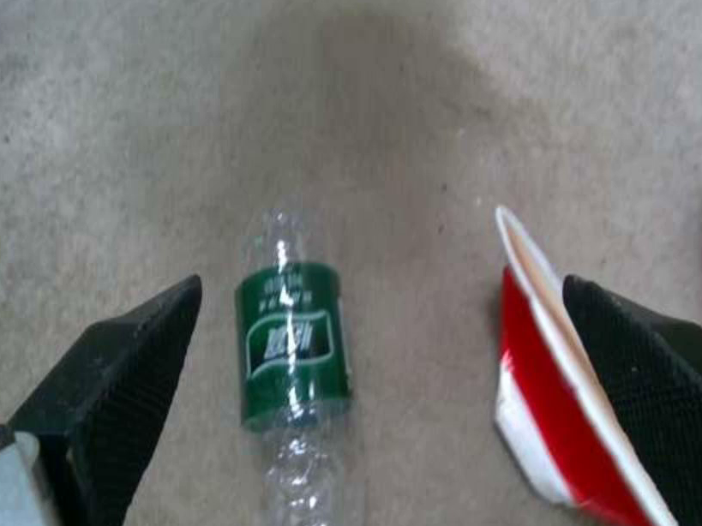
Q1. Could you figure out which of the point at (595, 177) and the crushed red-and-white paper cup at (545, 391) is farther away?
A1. point at (595, 177)

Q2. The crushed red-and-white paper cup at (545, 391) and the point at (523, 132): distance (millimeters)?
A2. 165

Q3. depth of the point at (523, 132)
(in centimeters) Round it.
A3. 33

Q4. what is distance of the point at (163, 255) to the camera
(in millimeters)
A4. 259

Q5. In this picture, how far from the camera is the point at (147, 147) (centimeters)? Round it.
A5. 29

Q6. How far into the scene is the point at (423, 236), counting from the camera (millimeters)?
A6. 287

